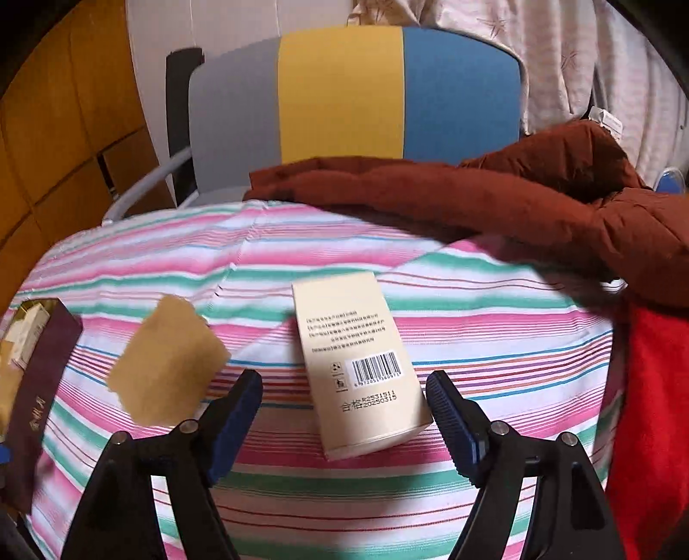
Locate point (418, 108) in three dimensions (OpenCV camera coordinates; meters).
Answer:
(0.214, -0.547, 0.582)

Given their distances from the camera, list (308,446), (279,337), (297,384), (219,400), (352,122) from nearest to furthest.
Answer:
(219,400)
(308,446)
(297,384)
(279,337)
(352,122)

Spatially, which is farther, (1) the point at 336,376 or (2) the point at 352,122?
(2) the point at 352,122

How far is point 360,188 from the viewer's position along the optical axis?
255 millimetres

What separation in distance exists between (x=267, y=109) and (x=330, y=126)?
8.40 inches

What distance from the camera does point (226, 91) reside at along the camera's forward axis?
1.986ft

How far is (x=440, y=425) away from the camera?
0.092 metres

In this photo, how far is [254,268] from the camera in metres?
0.238

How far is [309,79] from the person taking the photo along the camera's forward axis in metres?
0.567

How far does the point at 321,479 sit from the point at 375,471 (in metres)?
0.031

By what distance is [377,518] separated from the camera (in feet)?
0.357

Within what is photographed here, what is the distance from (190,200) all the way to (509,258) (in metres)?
1.041

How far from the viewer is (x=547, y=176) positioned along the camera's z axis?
231 millimetres

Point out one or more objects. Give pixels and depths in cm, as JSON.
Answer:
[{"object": "barcode", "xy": [360, 371], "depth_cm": 11.8}, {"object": "dark red jacket", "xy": [517, 203], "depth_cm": 18.1}, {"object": "tan sponge block", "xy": [166, 366], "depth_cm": 11.9}]

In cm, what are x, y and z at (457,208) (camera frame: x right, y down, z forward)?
(10.3, -8.3, 21.1)

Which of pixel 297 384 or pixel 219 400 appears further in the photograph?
pixel 297 384

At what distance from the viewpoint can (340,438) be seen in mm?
99

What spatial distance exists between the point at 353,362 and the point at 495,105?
856mm
